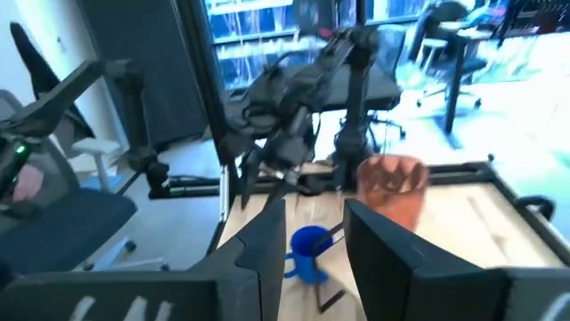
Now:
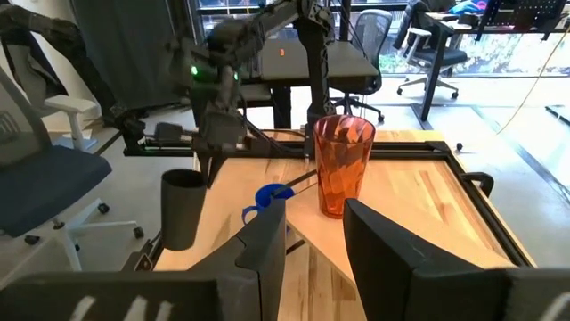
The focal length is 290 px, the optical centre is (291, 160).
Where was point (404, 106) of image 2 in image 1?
[426, 119]
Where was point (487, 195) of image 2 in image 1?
[550, 222]
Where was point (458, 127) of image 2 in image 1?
[487, 136]
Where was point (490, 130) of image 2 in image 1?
[522, 137]
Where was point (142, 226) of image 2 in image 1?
[169, 263]
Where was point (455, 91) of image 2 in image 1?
[478, 99]
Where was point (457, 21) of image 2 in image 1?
[475, 28]
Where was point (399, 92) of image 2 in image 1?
[418, 104]
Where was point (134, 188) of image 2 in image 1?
[160, 223]
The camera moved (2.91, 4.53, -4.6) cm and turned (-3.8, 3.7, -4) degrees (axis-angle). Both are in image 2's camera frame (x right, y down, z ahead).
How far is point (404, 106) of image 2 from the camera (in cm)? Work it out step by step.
Same point in image 1: (426, 119)
Lens distortion: small
Without the rotation = (426, 119) rotated by (3.8, -3.7, 4) degrees = (408, 109)
Disparity in x = 408 − 404 = 4 px, too small to triangulate
Depth by eye ≈ 326.2 cm
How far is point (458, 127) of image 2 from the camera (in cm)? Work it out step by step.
Same point in image 1: (487, 136)
Lens distortion: small
Without the rotation = (487, 136) rotated by (3.8, -3.7, 4) degrees = (464, 131)
Disparity in x = 464 − 458 = 6 px, too small to triangulate
Depth by eye ≈ 296.3 cm
